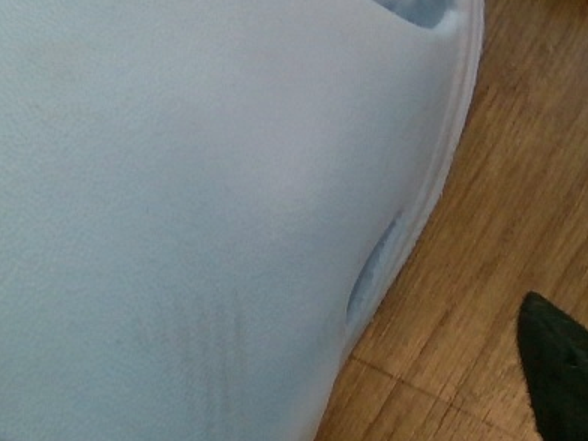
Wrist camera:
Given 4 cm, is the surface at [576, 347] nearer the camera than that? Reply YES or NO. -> NO
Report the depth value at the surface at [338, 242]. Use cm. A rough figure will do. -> 8 cm
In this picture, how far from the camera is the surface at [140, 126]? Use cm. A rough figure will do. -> 7 cm
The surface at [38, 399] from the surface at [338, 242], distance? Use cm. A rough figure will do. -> 4 cm
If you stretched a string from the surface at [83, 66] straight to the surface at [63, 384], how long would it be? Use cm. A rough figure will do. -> 4 cm
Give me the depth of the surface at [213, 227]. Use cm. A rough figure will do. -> 7 cm
